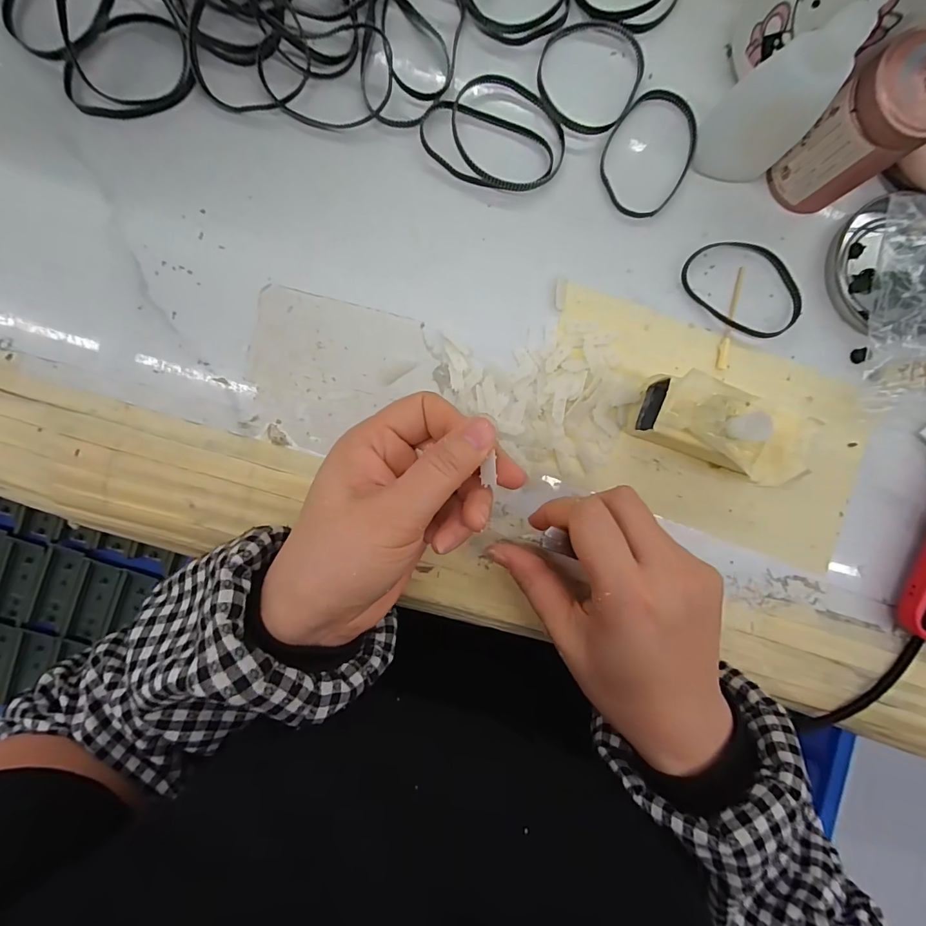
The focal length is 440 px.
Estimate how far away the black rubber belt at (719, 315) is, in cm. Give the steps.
Opposite edges: (684, 291), (800, 292)
Physical size ≈ 6.6 cm
Apparent size = √((800 - 684)² + (292 - 291)²) = 116 px
Distance = focal length · physical size / apparent size = 440 · 6.6 / 116 = 25.0 cm
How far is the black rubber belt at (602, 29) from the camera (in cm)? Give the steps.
Opposite edges: (590, 20), (590, 136)
Physical size ≈ 6.3 cm
Apparent size = 136 - 20 = 116 px
Distance = focal length · physical size / apparent size = 440 · 6.3 / 116 = 23.9 cm
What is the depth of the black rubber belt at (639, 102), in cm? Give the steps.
Opposite edges: (681, 96), (618, 211)
Physical size ≈ 7.3 cm
Apparent size = √((681 - 618)² + (211 - 96)²) = 131 px
Distance = focal length · physical size / apparent size = 440 · 7.3 / 131 = 24.5 cm
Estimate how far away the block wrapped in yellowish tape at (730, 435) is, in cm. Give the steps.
Opposite edges: (642, 392), (806, 458)
Physical size ≈ 9.4 cm
Apparent size = √((806 - 642)² + (458 - 392)²) = 177 px
Distance = focal length · physical size / apparent size = 440 · 9.4 / 177 = 23.4 cm
